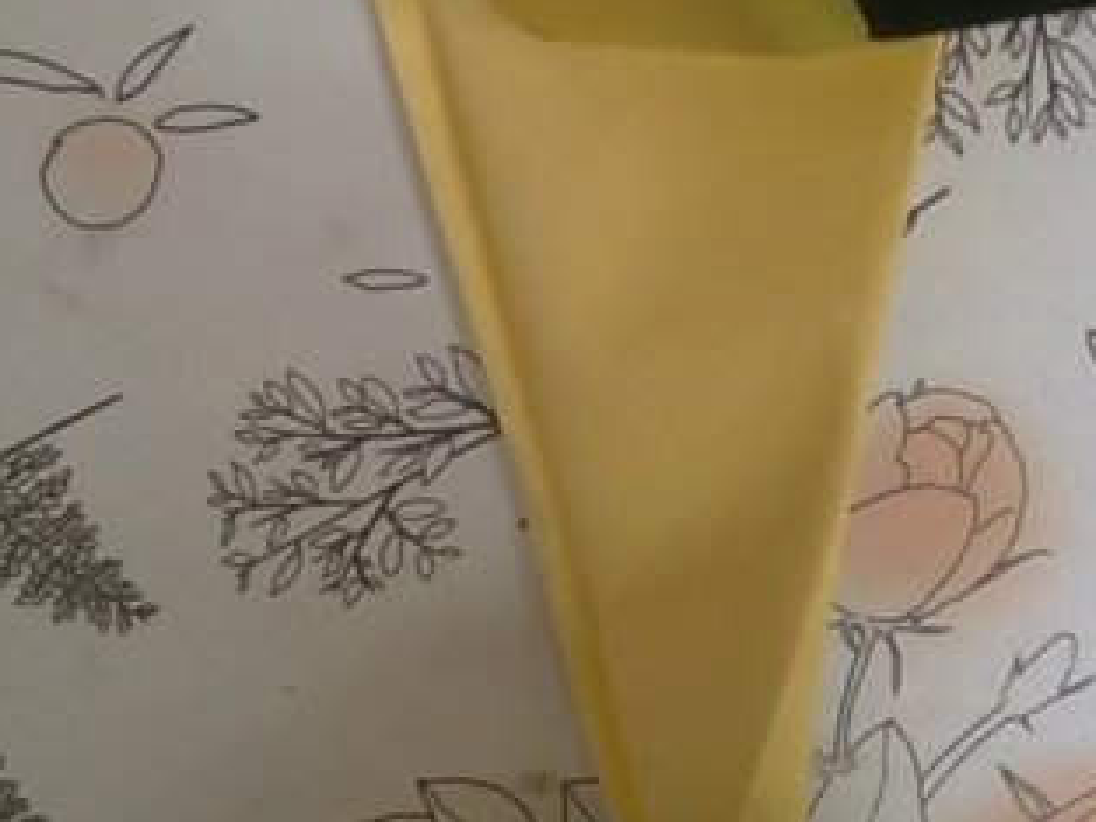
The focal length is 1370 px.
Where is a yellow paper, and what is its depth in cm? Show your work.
Position in the image: (667, 197)
Endpoints: (447, 227), (924, 89)
Size in pixels = √((924 − 447)² + (227 − 89)²) = 497 px
Physical size ≈ 3.7 cm
Depth = focal length × physical size / size in pixels = 1370 × 3.7 / 497 = 10.2 cm
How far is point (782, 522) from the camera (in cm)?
10.4
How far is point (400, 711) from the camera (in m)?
0.10
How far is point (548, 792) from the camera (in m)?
0.10
